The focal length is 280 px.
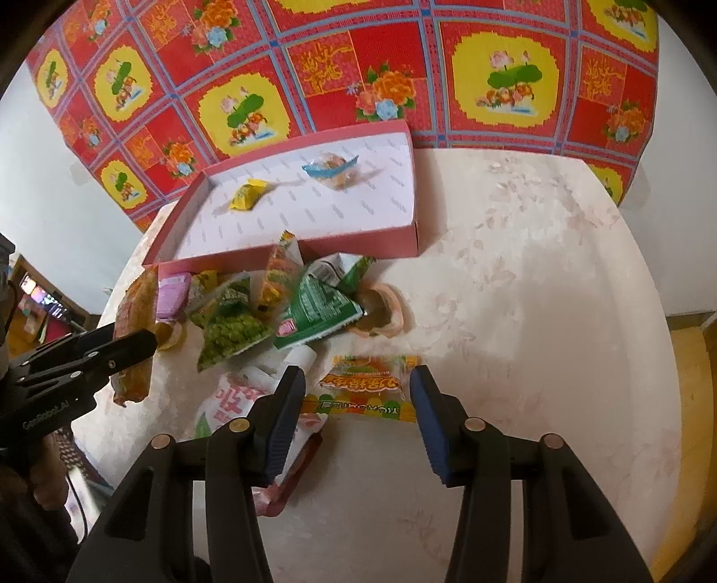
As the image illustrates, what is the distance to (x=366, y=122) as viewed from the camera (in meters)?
0.256

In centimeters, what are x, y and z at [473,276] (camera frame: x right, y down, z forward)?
(7.6, -1.6, 17.2)

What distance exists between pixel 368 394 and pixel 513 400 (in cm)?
8.4

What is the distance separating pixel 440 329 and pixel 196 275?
0.667 ft

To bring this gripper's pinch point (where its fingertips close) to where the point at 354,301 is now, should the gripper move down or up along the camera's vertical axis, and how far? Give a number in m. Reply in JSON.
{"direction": "up", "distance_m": 0.036}

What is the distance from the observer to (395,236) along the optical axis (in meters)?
0.172

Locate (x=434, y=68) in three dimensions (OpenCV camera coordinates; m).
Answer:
(0.072, -0.223, 0.188)

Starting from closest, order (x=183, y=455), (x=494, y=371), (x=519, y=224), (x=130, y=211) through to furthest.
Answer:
(x=183, y=455) → (x=494, y=371) → (x=519, y=224) → (x=130, y=211)

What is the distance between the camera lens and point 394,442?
0.432ft

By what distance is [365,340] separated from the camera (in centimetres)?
16.6

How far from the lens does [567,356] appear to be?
128 millimetres

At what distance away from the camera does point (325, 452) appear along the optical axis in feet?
0.444

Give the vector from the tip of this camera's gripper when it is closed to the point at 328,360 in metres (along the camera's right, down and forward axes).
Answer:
(-0.020, 0.000, 0.036)

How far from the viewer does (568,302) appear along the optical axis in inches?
5.63

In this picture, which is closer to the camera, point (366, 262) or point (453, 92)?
point (366, 262)

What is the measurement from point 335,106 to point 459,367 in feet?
0.905

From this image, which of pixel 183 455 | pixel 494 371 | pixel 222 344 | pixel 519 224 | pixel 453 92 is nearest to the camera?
pixel 183 455

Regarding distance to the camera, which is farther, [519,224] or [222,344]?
[519,224]

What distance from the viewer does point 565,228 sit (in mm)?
170

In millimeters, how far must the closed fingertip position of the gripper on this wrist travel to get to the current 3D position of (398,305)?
57

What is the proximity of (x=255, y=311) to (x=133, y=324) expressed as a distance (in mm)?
94

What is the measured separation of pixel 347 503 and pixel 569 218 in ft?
0.851

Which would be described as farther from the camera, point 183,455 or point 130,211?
point 130,211

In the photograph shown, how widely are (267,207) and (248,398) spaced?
0.653 feet

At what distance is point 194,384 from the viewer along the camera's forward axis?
176 mm

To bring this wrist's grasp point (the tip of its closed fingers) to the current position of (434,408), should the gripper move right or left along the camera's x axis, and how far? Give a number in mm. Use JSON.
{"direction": "right", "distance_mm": 24}

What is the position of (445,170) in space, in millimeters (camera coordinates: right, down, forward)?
(84, -128, 239)
